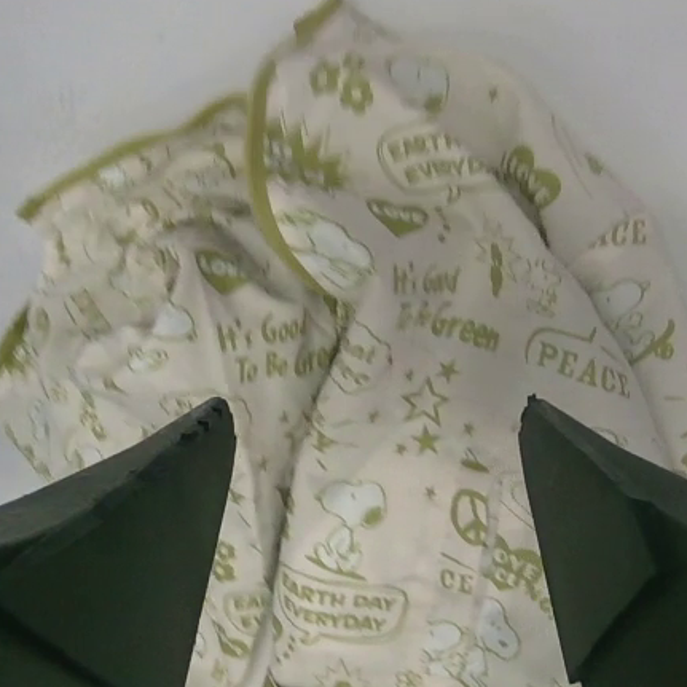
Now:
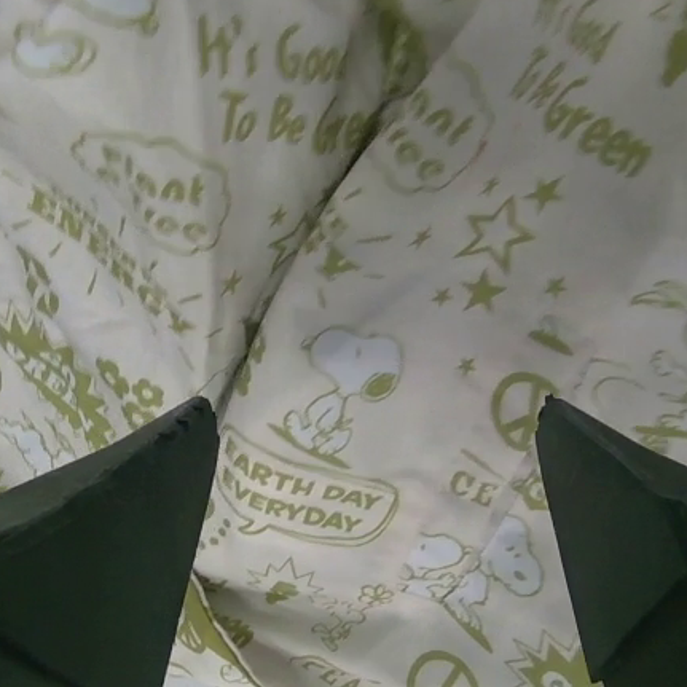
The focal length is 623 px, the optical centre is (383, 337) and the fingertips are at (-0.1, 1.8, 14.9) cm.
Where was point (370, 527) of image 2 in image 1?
[392, 624]
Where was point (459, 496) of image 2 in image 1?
[448, 589]
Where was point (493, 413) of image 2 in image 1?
[454, 522]
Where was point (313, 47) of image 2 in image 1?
[282, 323]
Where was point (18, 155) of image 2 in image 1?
[132, 412]
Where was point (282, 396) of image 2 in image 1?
[311, 534]
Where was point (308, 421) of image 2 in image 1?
[330, 549]
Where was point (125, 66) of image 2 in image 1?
[183, 359]
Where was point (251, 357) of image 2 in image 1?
[287, 512]
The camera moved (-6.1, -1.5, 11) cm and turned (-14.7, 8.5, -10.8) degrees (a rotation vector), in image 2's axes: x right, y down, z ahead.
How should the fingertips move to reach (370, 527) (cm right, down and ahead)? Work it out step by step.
Same point in image 1: (392, 624)
Lens distortion: small
Without the rotation = (392, 624) rotated by (14.7, -8.5, 10.8) degrees = (266, 439)
Parallax in x = 266 - 370 = -104 px
Pixels from centre = 266 - 383 = -117 px
Depth = (focal length * move right - pixels from centre * move ahead) / parallax = (623 * (-6.1) - (-117) * 11) / (-104) = (-3800.3 - (-1287)) / (-104) = -2513.3 / (-104) = 24.2 cm
Right of the camera = (x - centre x) * depth / focal length = (370 - 383) * 24.2 / 623 = -0.5 cm
Down from the camera = (y - centre y) * depth / focal length = (527 - 337) * 24.2 / 623 = 7.4 cm
From the fingertips = (right, down, depth) - fingertips = (-0.5, 7.4, 24.2) - (-0.1, 1.8, 14.9) = (-0.4, 5.6, 9.3) cm
Between the fingers? no
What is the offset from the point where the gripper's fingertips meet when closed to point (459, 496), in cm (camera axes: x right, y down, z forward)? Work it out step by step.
Same point in image 1: (448, 589)
Lens distortion: small
Without the rotation = (448, 589) rotated by (14.7, -8.5, 10.8) degrees = (323, 416)
Parallax in x = 323 - 459 = -136 px
Pixels from centre = 323 - 383 = -60 px
Depth = (focal length * move right - pixels from centre * move ahead) / parallax = (623 * (-6.1) - (-60) * 11) / (-136) = (-3800.3 - (-660)) / (-136) = -3140.3 / (-136) = 23.1 cm
Right of the camera = (x - centre x) * depth / focal length = (459 - 383) * 23.1 / 623 = 2.8 cm
Down from the camera = (y - centre y) * depth / focal length = (496 - 337) * 23.1 / 623 = 5.9 cm
From the fingertips = (right, down, depth) - fingertips = (2.8, 5.9, 23.1) - (-0.1, 1.8, 14.9) = (2.9, 4.1, 8.2) cm
Between the fingers? no
